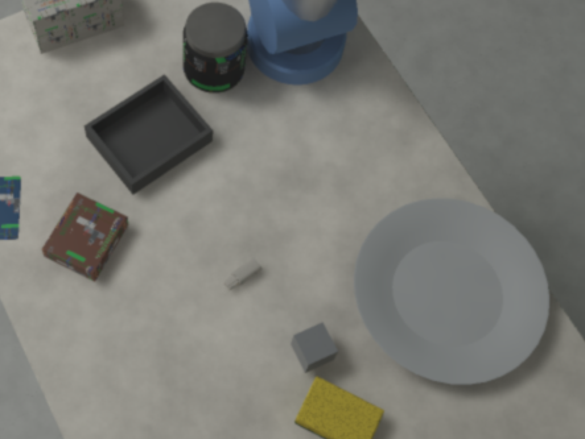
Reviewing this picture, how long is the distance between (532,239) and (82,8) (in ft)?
4.47

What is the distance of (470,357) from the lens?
120.3 centimetres

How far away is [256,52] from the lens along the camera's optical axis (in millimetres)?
1312

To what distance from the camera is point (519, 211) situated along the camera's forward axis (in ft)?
7.68

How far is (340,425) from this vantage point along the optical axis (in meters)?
1.14

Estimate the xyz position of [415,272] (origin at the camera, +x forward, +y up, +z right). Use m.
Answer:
(1.245, -0.064, 0.149)

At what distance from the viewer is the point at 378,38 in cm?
249.1

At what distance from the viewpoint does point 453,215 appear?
4.153ft

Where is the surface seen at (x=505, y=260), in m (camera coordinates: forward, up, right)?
(1.256, -0.049, 0.259)

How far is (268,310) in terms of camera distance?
1.21 metres

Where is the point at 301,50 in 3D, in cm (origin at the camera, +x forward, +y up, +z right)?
(130.7, 22.1, 1.2)

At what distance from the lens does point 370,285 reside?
1221 millimetres

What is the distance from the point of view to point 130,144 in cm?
127.7
